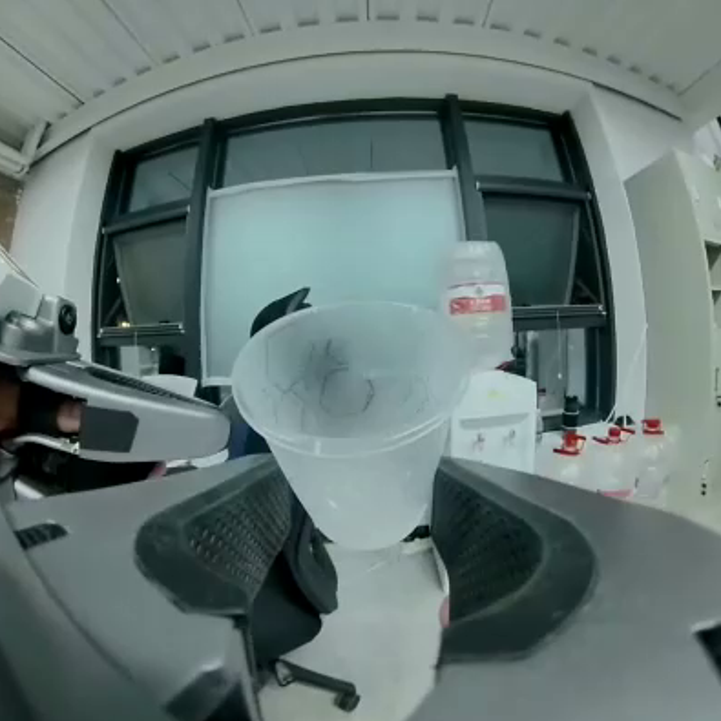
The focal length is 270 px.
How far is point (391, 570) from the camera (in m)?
0.962
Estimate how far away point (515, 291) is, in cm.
163.0
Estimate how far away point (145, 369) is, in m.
1.641
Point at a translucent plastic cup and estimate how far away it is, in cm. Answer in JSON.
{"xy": [353, 393], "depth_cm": 10.2}
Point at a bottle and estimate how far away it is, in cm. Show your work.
Location: (477, 305)
Edges: (472, 241), (482, 370)
Apparent size = sqrt((482 - 472)**2 + (370 - 241)**2) = 129 px
Real size ~ 44.2 cm
Depth = focal length * real size / apparent size = 270 * 44.2 / 129 = 92.5 cm
